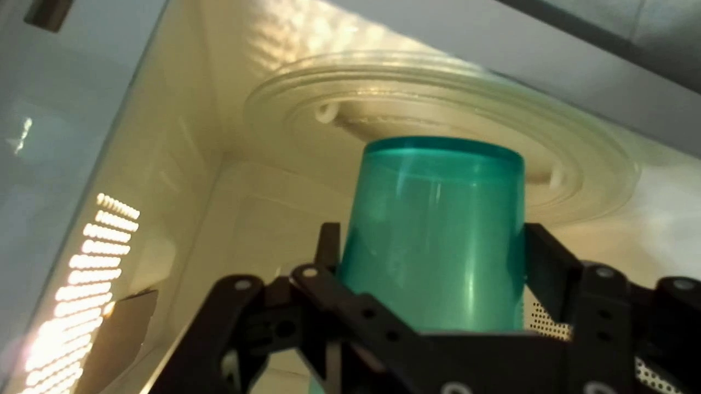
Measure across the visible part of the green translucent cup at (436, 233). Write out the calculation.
True size ≈ 6.7 cm
Edge pixels: (348, 231), (523, 235)
Size in pixels = √((523 − 348)² + (235 − 231)²) = 175 px
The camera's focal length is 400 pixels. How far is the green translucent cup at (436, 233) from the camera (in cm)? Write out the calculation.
Depth = focal length × true size ÷ size in pixels = 400 × 6.7 ÷ 175 = 15.3 cm
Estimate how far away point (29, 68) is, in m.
0.116
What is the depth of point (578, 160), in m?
0.205
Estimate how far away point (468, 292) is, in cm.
13.9
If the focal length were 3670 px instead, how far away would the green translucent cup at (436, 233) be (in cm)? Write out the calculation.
Depth = focal length × true size ÷ size in pixels = 3670 × 6.7 ÷ 175 = 140.5 cm
